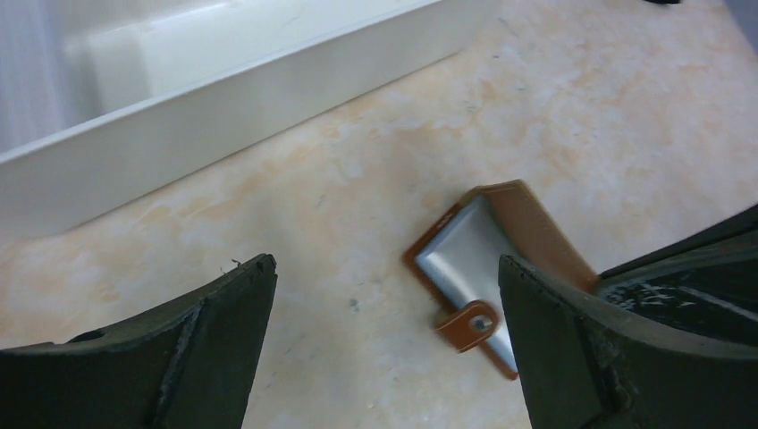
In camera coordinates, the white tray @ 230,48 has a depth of 9.3 inches.
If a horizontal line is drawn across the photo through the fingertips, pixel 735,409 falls below it.
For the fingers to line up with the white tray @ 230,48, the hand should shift 3.8 inches left.
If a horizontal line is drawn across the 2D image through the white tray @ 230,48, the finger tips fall below it.
